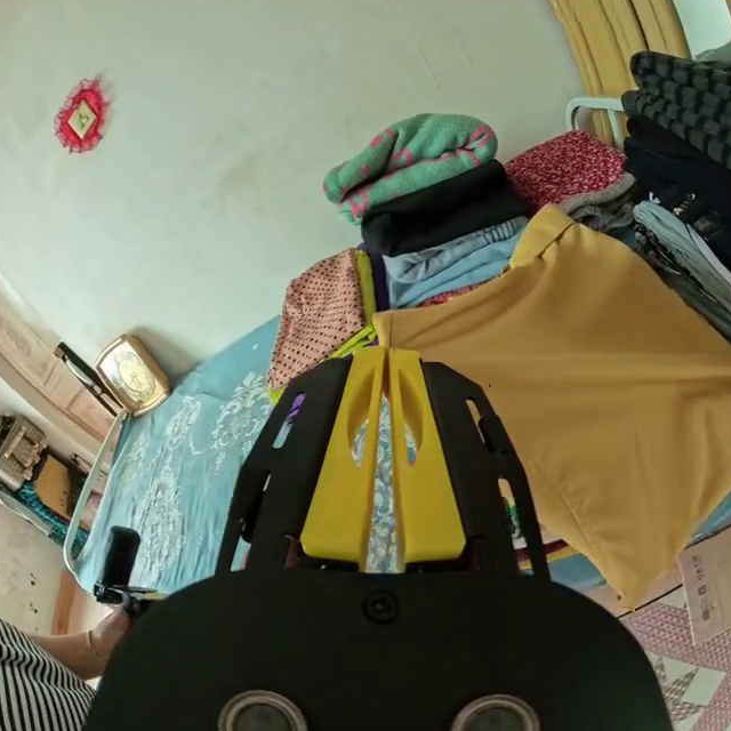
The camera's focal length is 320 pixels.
Question: how far apart point x=159, y=274 and point x=243, y=181
Answer in centimeters. Tell me briefly.
Answer: Looks like 56.3 centimeters.

Question: More than 2.5 centimeters between the camera and point x=450, y=538?
Answer: Yes

Question: Between point x=221, y=316 and point x=535, y=114, which is nearer the lens? Tell me briefly.
Answer: The closer one is point x=535, y=114.

Question: Point x=243, y=181 vs point x=515, y=602, which is nearer the lens? Tell me briefly.
Answer: Pretty sure it's point x=515, y=602.

Question: Please tell me the depth of point x=159, y=274 as seen from the camera. Answer in centimeters. Tell me briefly.
Answer: Its depth is about 118.1 centimeters.

Question: From this vantage point, how far off is point x=290, y=224? Answer in centimeters. Tell me briefly.
Answer: Somewhere near 107.6 centimeters.

